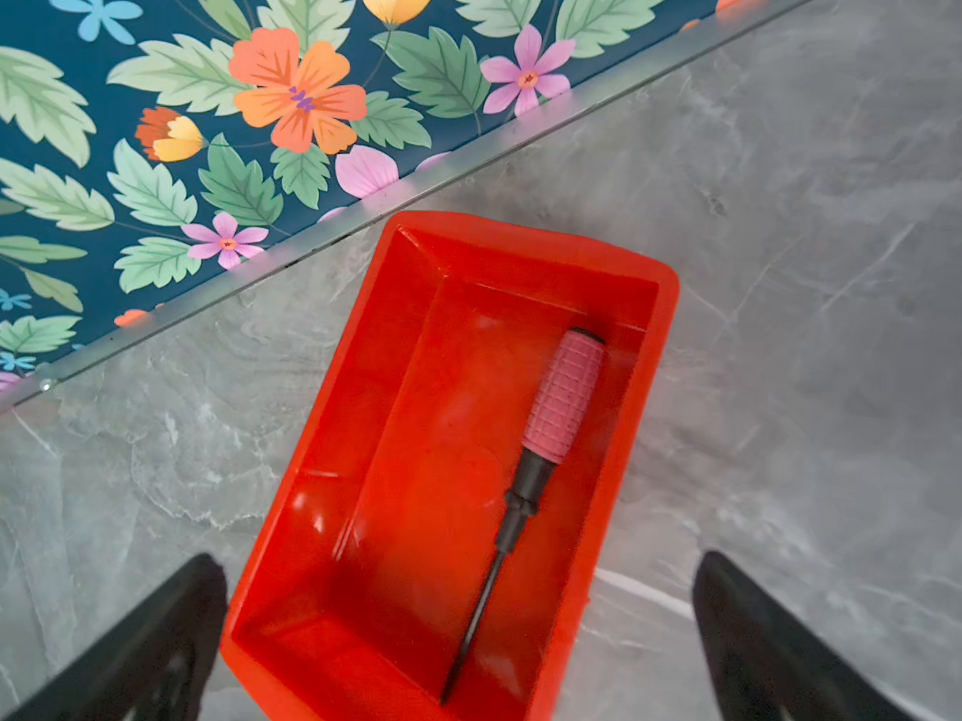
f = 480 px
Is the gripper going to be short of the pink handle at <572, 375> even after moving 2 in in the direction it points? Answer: yes
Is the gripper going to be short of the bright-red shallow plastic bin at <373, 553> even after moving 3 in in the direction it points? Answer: yes
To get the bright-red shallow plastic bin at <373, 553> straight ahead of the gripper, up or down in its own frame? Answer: down
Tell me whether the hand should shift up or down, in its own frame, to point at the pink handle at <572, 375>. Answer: down
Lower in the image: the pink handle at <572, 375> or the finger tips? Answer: the finger tips
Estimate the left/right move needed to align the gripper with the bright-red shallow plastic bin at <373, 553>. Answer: left: 3.1 cm
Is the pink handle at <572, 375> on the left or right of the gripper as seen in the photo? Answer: right
